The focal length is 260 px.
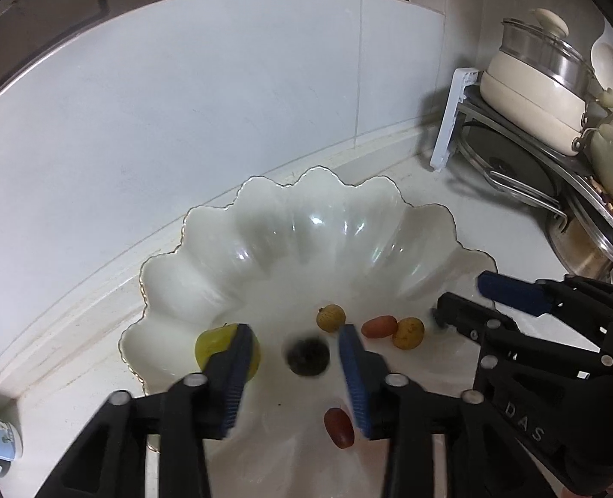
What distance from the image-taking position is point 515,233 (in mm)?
293

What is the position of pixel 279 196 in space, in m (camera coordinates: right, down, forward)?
(-0.025, -0.049, 0.243)

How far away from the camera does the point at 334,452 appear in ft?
0.485

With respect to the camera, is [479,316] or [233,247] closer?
[479,316]

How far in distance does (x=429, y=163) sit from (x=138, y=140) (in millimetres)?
400

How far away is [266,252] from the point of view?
24.7 centimetres

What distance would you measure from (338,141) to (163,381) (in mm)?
296

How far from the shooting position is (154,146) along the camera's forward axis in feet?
0.544

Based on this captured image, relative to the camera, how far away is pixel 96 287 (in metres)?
0.192

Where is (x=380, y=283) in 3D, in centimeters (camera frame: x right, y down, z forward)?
(6.9, 3.1, 23.8)

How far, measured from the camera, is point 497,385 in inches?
2.43

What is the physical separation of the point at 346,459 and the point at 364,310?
0.127m

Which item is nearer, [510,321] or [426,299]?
[510,321]

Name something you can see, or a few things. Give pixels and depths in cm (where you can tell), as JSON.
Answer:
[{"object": "cream pot", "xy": [539, 88]}, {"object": "dish rack", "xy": [446, 131], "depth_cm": 29.5}, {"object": "white scalloped bowl", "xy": [298, 238], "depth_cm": 25.5}, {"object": "dark red grape", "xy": [338, 427], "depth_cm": 15.4}, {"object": "yellow-green fruit", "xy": [217, 348]}, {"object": "yellow fruit", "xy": [410, 334], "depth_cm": 19.0}]

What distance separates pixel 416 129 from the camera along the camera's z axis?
363mm

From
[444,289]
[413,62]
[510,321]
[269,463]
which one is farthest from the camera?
[413,62]

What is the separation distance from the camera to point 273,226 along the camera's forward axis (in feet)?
0.808

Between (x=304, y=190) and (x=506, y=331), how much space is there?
0.668 feet
